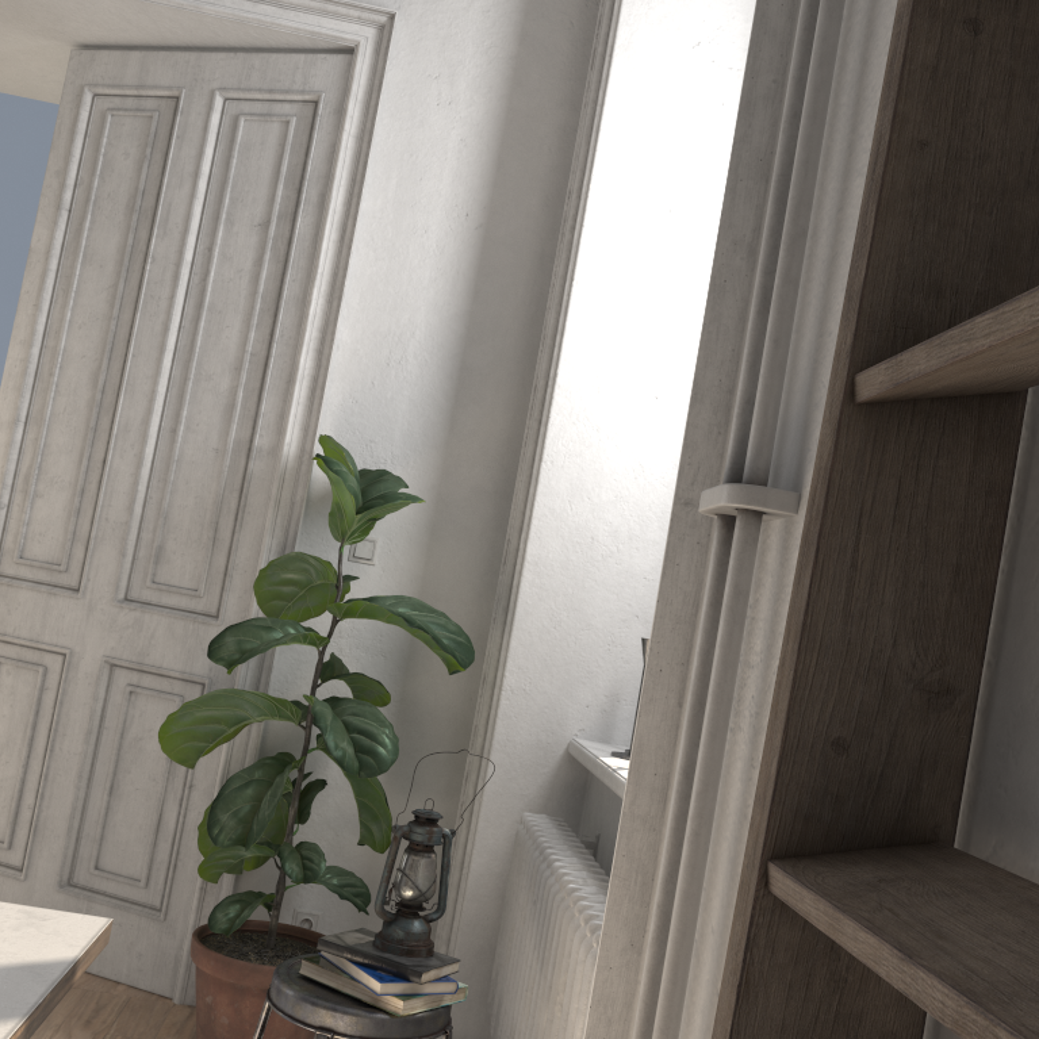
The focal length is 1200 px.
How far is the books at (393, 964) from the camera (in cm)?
216.8
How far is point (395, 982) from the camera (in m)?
2.154
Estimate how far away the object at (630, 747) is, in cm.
287.2
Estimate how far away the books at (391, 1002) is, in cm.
217.8
